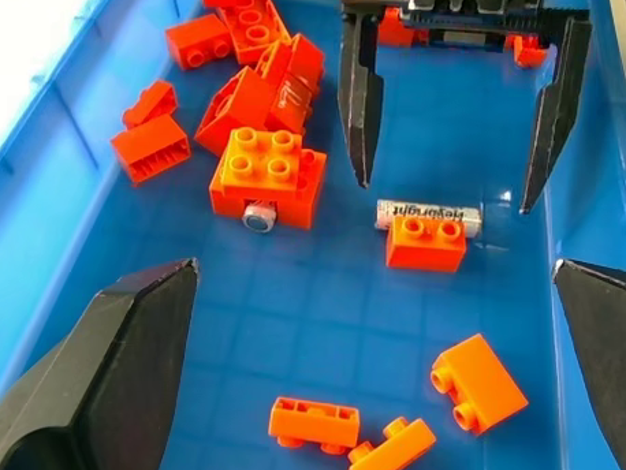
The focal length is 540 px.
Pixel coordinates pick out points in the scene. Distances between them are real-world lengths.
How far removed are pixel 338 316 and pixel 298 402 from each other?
0.137ft

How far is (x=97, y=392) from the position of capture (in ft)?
0.206

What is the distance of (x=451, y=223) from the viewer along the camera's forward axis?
0.216m

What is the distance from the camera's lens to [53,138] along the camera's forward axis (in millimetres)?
207

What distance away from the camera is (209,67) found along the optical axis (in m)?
0.291

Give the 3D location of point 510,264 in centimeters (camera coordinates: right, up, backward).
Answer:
(8.6, -1.3, -23.0)

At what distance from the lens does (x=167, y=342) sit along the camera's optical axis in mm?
84

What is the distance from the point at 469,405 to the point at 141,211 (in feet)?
0.516

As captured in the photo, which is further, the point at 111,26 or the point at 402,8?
the point at 111,26

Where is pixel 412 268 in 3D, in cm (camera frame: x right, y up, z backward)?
(4.2, -1.4, -22.7)

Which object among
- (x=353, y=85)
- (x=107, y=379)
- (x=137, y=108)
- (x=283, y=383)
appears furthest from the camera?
(x=137, y=108)

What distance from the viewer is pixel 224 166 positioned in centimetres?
21.6

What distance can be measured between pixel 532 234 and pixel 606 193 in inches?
1.91

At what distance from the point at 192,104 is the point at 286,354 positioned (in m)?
0.141

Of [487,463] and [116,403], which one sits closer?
[116,403]

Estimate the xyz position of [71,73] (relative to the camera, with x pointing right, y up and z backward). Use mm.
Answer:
(-93, 63, -213)

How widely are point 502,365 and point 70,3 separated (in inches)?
11.95

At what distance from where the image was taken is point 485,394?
182 mm

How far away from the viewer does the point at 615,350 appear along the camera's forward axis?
0.258 feet

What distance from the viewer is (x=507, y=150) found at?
266mm

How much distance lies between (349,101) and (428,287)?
0.084 metres

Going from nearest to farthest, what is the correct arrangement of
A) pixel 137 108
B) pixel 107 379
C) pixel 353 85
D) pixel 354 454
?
1. pixel 107 379
2. pixel 354 454
3. pixel 353 85
4. pixel 137 108

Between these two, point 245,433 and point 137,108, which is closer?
point 245,433
